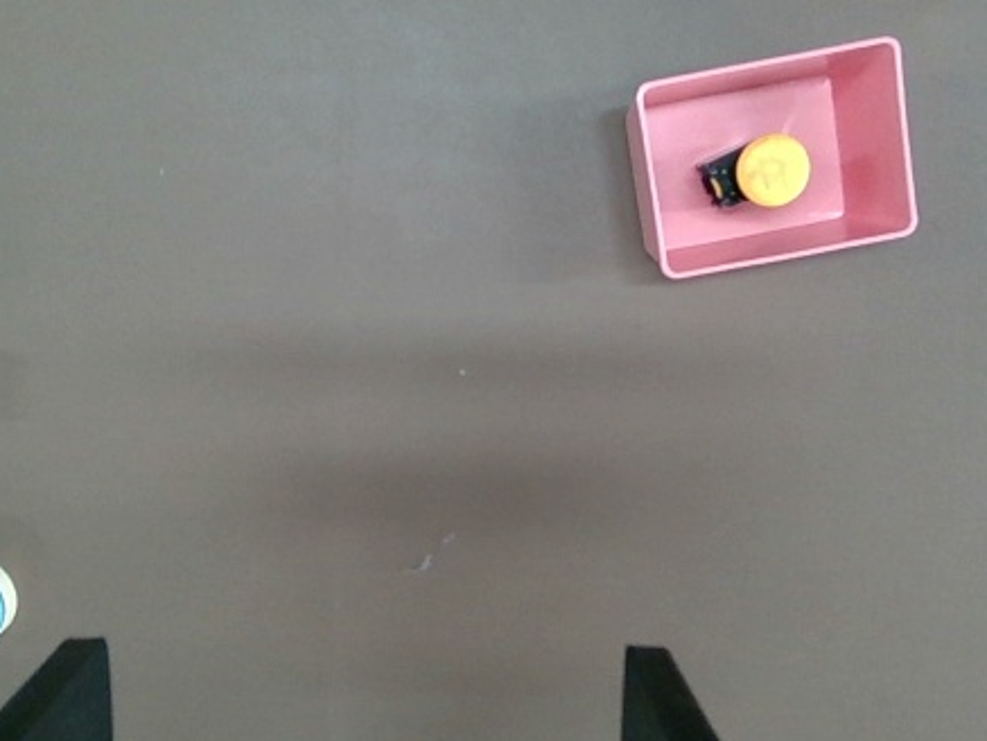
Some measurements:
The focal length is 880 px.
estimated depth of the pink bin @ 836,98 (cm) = 53
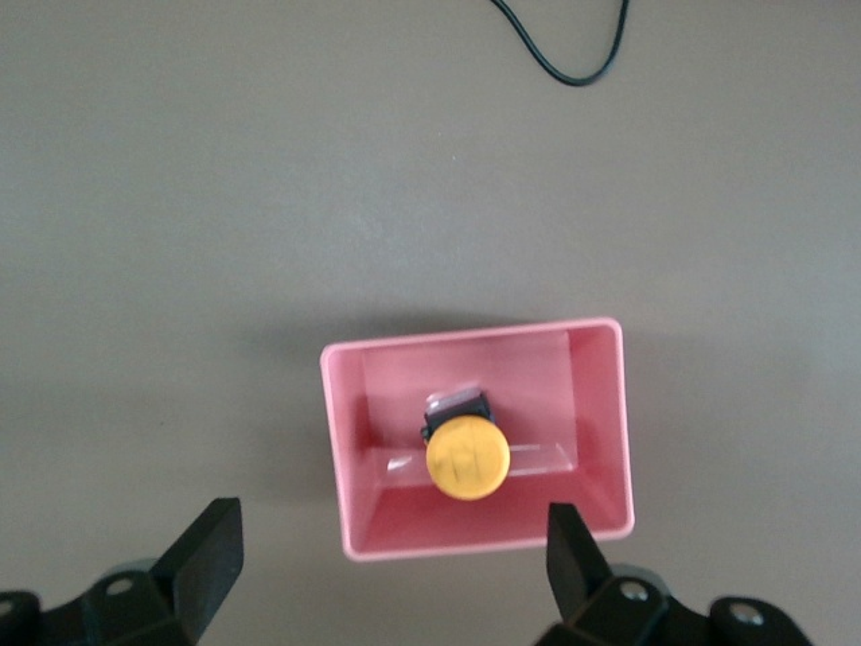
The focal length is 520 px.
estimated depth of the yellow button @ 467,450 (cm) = 24
